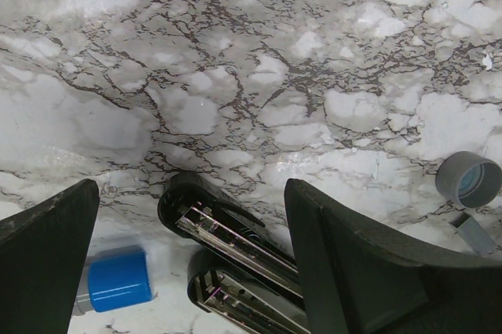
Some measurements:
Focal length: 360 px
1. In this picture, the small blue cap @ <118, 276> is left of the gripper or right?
Left, no doubt.
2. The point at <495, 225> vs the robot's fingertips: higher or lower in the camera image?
In the camera image, the point at <495, 225> appears lower than the robot's fingertips.
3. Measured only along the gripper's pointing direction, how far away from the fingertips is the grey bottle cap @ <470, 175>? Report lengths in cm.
4.4 cm or so.
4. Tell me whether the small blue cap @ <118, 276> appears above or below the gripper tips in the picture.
In the picture, the small blue cap @ <118, 276> is below the gripper tips.
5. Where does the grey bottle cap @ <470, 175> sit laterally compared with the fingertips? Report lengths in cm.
Just about 17.3 cm to the right.
